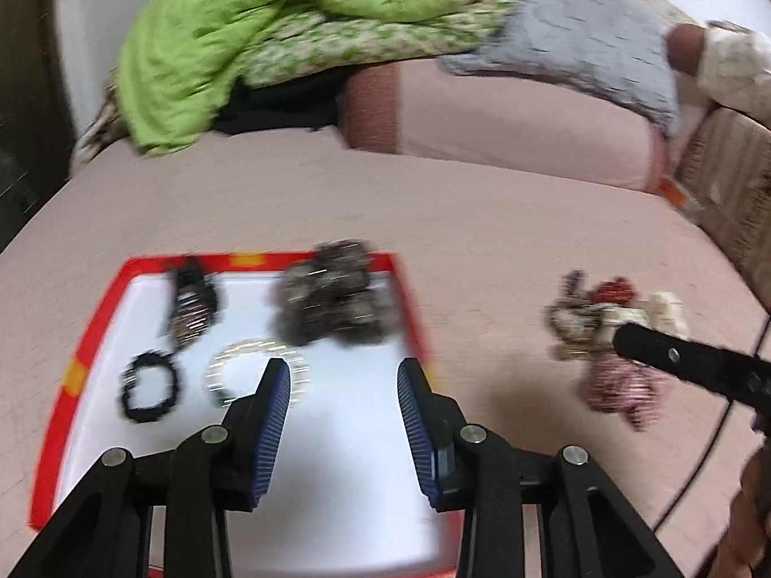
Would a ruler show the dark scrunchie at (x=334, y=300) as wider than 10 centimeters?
no
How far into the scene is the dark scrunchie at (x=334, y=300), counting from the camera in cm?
23.3 centimeters
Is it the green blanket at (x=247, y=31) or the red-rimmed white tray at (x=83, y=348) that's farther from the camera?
the green blanket
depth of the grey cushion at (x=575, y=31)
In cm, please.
45.8 centimeters
